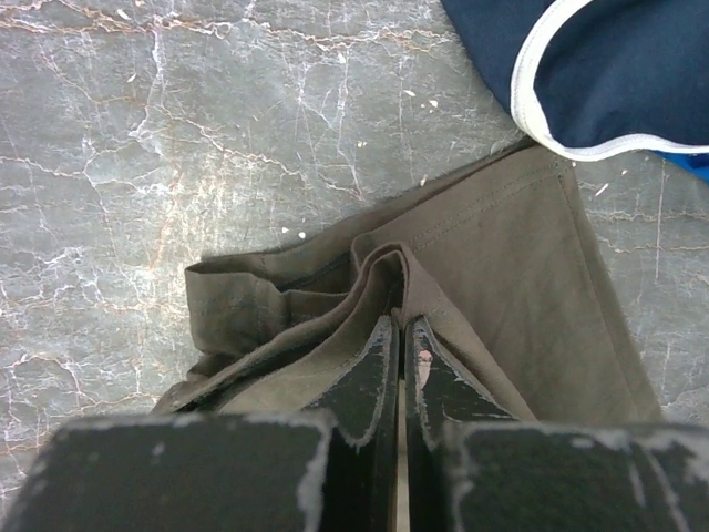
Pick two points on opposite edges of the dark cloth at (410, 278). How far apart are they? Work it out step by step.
Actual size ≈ 18.8 cm
Opposite edges: (187, 272), (611, 284)
Size in the image = √((611 - 187)² + (284 - 272)²) = 424 px
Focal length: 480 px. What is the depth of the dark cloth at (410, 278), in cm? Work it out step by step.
Distance = focal length × actual size / size in the image = 480 × 18.8 / 424 = 21.3 cm
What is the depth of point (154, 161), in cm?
18.5
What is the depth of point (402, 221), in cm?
20.4
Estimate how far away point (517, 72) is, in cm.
18.8
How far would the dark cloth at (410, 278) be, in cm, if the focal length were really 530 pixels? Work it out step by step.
Distance = focal length × actual size / size in the image = 530 × 18.8 / 424 = 23.5 cm
